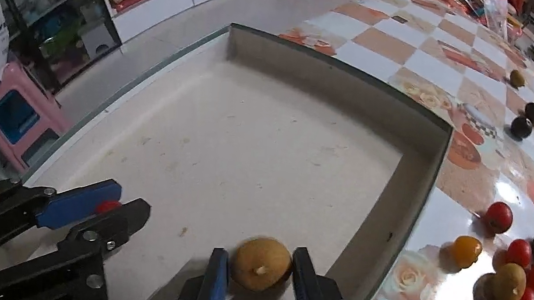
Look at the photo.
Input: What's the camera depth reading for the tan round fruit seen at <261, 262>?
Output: 105 millimeters.
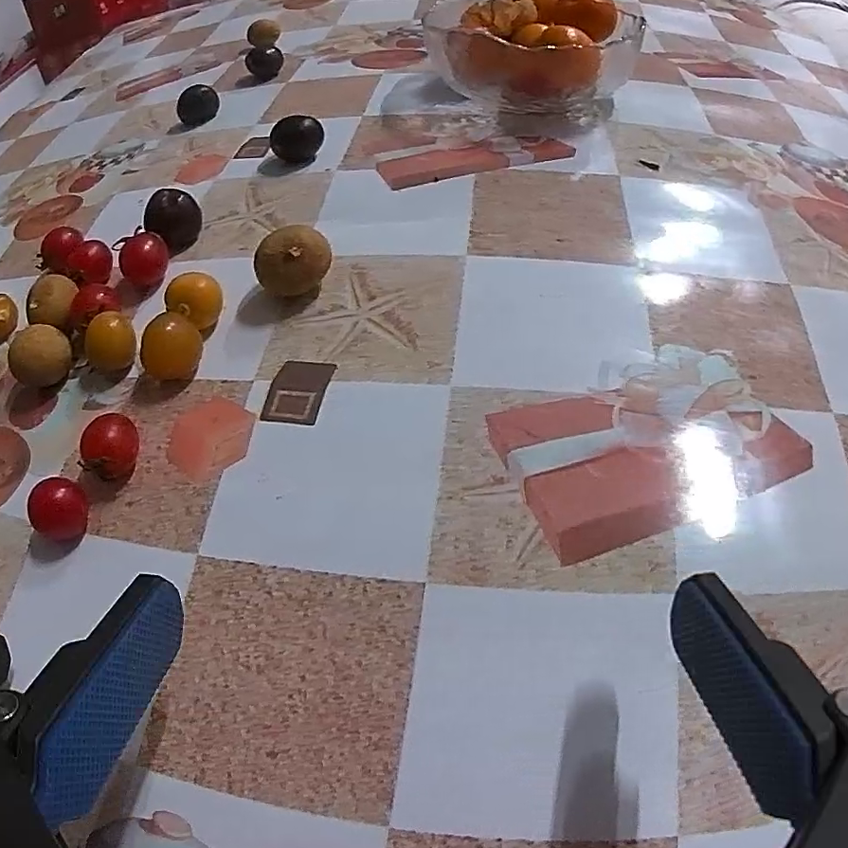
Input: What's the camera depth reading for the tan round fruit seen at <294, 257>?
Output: 191 millimeters.
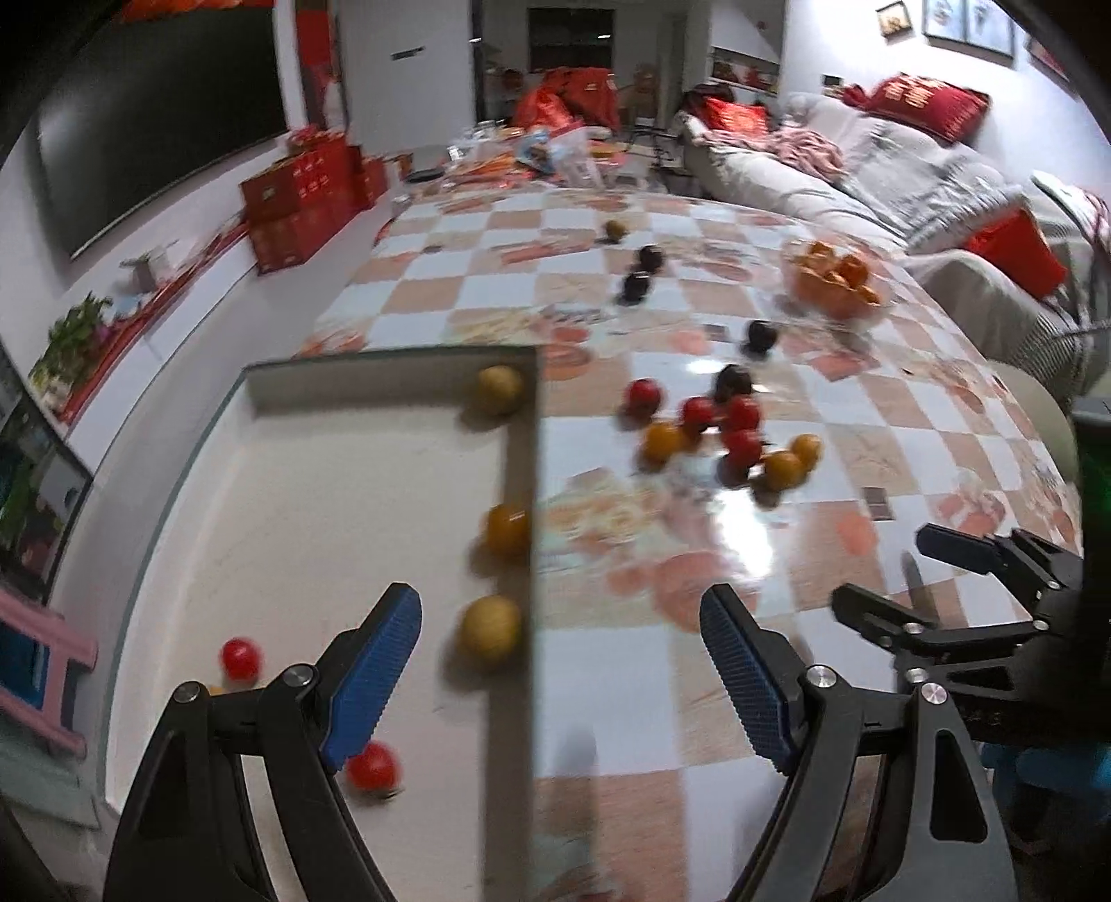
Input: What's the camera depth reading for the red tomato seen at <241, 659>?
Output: 131 millimeters.
